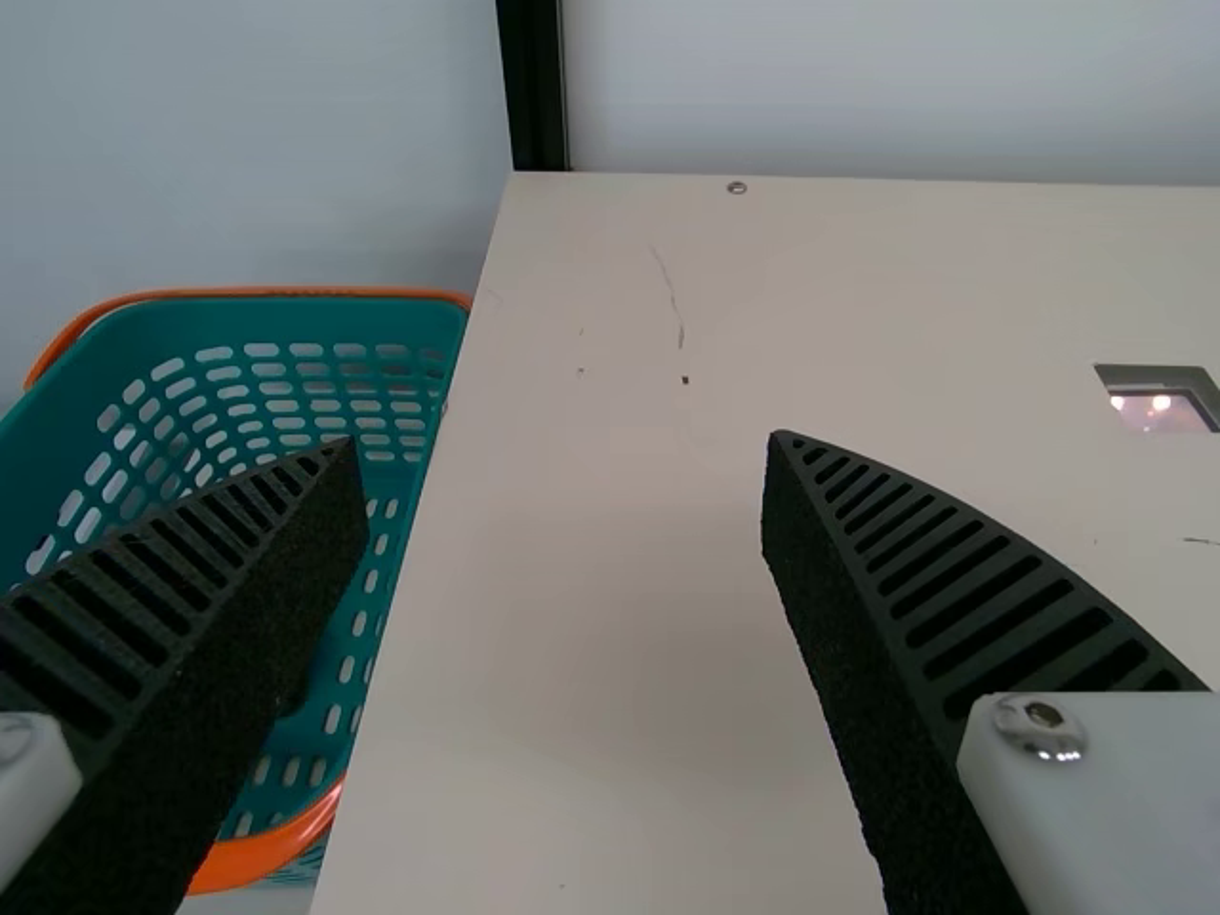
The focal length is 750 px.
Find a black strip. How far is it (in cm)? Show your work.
Pixel: (530, 119)
Edge pixels: (506, 87), (563, 83)
Span in the image = sqrt((563 - 506)**2 + (87 - 83)**2) = 57 px
Real span ~ 4.0 cm
Depth = focal length * real span / span in the image = 750 * 4.0 / 57 = 52.6 cm
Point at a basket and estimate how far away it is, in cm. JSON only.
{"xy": [183, 389], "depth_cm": 55.8}
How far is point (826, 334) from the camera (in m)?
0.440
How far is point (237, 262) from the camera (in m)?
0.678
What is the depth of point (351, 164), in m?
0.604
